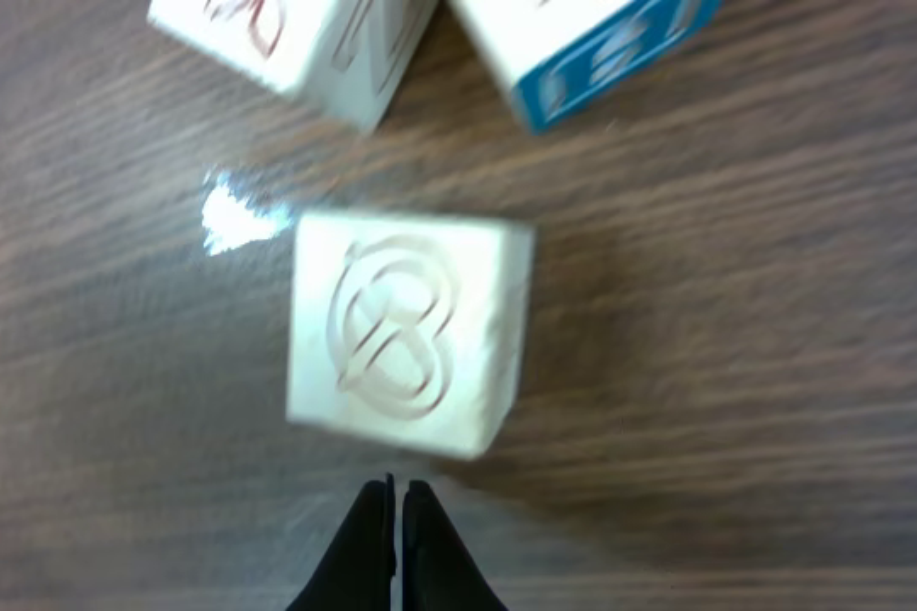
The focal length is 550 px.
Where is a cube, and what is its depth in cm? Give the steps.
Location: (411, 282)
Opposite edges: (395, 443), (417, 215)
Apparent span = √((417 − 395)² + (443 − 215)²) = 229 px
Physical span ≈ 3.0 cm
Distance = focal length × physical span / apparent span = 550 × 3.0 / 229 = 7.2 cm
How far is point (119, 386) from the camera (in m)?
0.13
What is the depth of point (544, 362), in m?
0.10
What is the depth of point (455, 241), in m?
0.07
